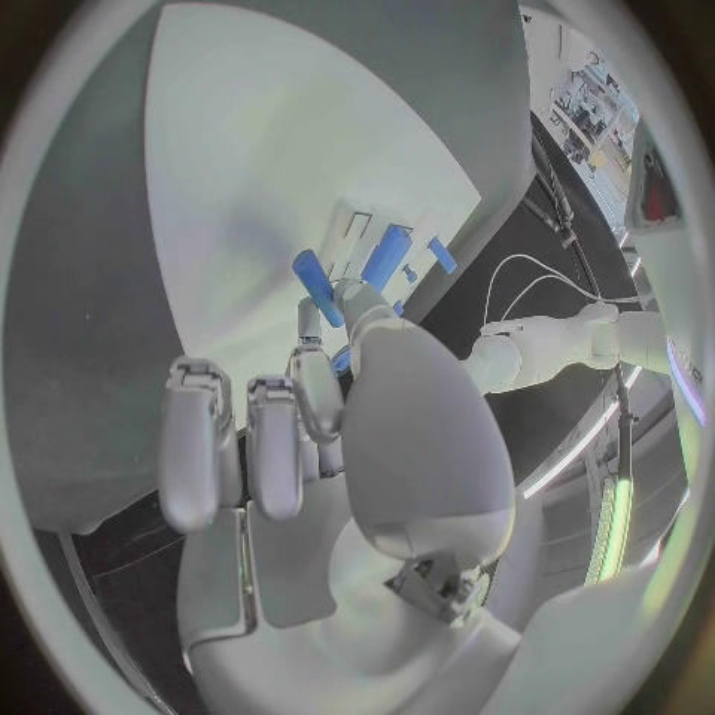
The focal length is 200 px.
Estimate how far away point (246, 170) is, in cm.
7.0
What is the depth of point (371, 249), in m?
0.16
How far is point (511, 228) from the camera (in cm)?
50.0
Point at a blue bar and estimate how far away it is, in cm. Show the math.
Location: (395, 242)
Opposite edges: (375, 249), (398, 264)
Size in the image = sqrt((398 - 375)**2 + (264 - 249)**2) = 27 px
Physical size ~ 2.2 cm
Depth = focal length * physical size / size in the image = 200 * 2.2 / 27 = 16.3 cm
